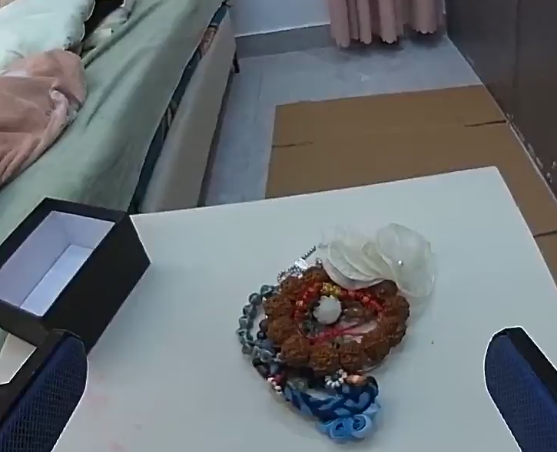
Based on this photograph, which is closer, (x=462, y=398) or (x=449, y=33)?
(x=462, y=398)

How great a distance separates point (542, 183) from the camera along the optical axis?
995 mm

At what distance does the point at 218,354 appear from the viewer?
1.056 feet

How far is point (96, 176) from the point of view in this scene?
1.897 feet

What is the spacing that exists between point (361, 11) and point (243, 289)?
1.458m

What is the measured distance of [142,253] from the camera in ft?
1.271

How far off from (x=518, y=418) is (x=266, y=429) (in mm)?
213

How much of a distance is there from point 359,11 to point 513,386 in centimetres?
166.6

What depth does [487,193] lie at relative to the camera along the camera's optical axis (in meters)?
0.382

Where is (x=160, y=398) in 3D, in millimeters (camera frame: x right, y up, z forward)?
(-80, -118, 301)

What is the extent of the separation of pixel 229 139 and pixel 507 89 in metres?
0.823

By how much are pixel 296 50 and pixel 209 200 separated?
36.37 inches

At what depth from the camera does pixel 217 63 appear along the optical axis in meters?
1.315

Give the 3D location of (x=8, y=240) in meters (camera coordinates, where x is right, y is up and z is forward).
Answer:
(-0.232, -0.015, 0.362)

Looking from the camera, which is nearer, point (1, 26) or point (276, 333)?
point (276, 333)

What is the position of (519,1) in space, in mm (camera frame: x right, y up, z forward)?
(590, 540, 953)

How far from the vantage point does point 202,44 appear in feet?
4.039

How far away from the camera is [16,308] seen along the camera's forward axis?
0.302m

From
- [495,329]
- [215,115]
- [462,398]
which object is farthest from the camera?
[215,115]

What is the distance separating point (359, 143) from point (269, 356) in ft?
3.368

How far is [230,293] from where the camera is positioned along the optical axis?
1.187 feet

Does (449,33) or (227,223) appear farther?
(449,33)

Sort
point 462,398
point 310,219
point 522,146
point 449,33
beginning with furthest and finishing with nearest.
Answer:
point 449,33 → point 522,146 → point 310,219 → point 462,398
